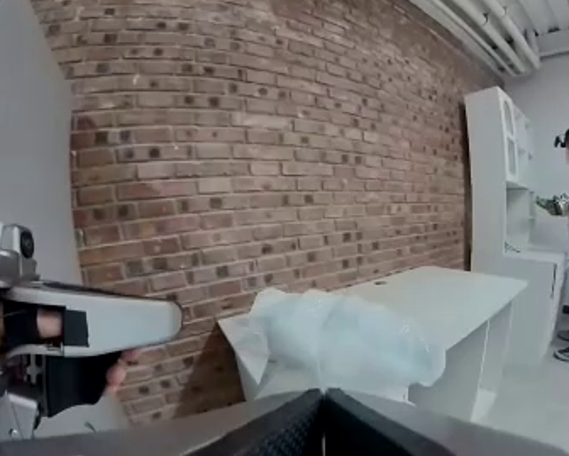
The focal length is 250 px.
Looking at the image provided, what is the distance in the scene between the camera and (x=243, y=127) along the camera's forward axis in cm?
93.4

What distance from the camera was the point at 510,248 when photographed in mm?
1456

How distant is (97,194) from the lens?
2.412 feet

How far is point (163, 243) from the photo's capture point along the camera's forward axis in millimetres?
823

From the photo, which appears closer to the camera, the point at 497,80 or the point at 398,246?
the point at 398,246

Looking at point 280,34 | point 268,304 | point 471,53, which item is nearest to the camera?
point 268,304

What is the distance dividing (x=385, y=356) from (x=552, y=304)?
1982 mm

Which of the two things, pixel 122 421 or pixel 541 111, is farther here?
pixel 541 111

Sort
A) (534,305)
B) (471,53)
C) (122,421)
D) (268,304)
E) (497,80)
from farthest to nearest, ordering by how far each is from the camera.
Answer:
(497,80) → (471,53) → (534,305) → (122,421) → (268,304)

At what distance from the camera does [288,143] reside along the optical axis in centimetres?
101.3

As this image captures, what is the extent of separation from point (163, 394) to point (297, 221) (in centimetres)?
83.3

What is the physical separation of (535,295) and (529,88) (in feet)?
7.743

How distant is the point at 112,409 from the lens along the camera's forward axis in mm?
599

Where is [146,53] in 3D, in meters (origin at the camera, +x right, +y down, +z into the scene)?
(-0.483, -0.602, 0.778)

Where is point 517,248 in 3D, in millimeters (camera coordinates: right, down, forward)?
(1772, 103, 1490)

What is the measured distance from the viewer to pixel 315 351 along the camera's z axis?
0.363ft

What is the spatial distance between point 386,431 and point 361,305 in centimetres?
6.9

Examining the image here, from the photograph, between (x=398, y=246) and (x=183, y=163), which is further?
(x=398, y=246)

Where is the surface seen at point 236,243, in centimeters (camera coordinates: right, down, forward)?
(-17.4, 5.3, 92.6)

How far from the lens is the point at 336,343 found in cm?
10.9

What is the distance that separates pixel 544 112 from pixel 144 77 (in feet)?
11.046

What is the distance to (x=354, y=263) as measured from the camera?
45.92 inches

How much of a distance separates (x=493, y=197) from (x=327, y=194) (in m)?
1.280
